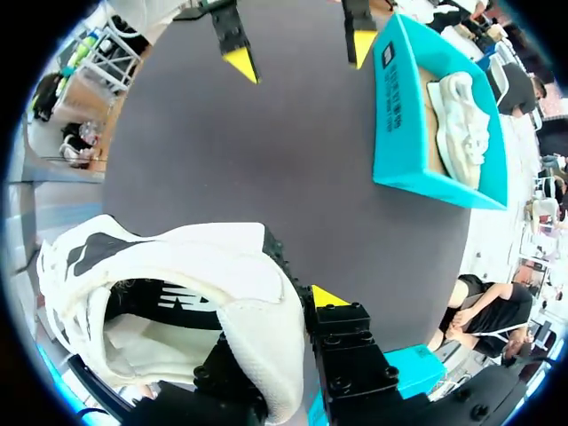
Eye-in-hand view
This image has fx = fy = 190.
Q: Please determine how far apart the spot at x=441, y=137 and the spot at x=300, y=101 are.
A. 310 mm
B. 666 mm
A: A
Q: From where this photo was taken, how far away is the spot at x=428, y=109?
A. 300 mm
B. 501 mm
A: A
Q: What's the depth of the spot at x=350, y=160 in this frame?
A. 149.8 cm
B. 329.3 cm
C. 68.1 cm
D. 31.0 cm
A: D
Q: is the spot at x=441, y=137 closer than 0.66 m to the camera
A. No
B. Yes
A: B
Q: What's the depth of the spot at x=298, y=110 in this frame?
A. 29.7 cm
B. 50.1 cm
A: A
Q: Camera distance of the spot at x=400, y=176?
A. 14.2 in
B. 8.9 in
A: B
